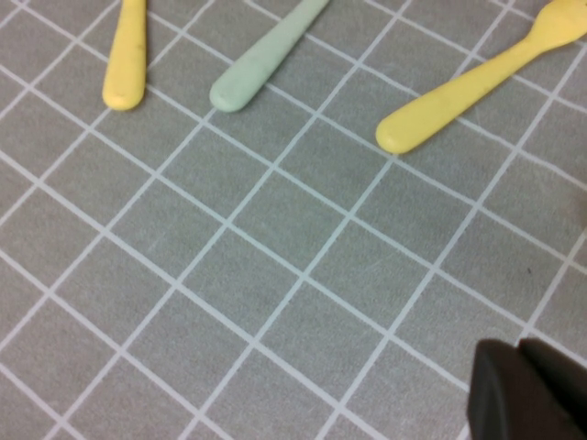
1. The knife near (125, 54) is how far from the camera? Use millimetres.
302 millimetres
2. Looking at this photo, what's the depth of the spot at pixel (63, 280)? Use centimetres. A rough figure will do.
27 centimetres
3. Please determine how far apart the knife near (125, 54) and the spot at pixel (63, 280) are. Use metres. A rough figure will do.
0.13 metres
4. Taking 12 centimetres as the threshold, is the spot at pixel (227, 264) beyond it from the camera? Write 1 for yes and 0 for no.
1
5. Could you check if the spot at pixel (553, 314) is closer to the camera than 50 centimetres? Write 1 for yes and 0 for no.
1
